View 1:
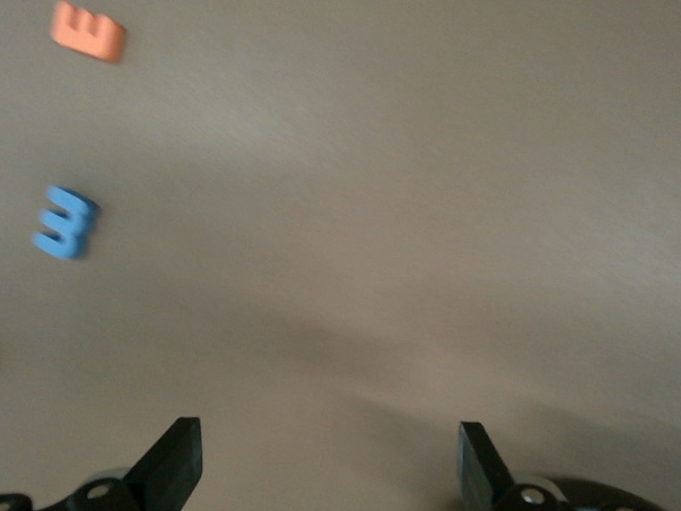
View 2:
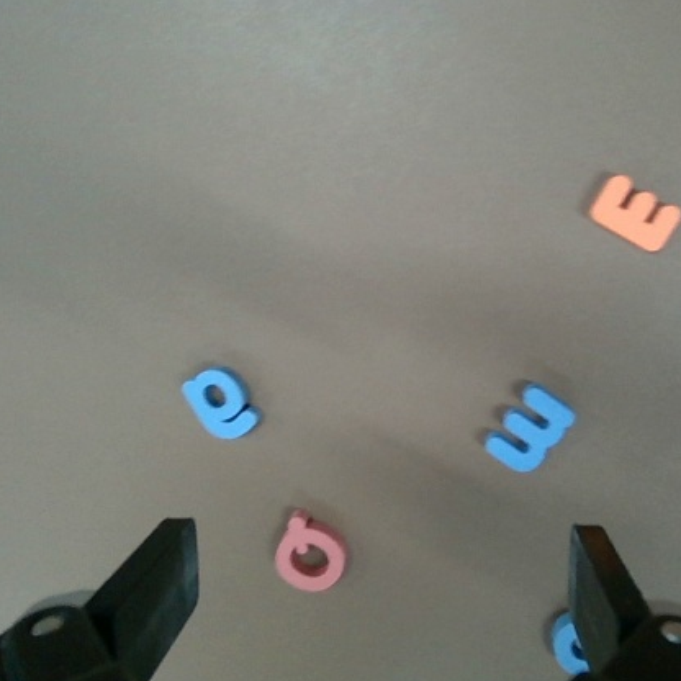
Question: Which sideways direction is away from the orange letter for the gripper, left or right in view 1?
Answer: Right

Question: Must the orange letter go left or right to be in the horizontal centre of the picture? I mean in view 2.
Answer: Left

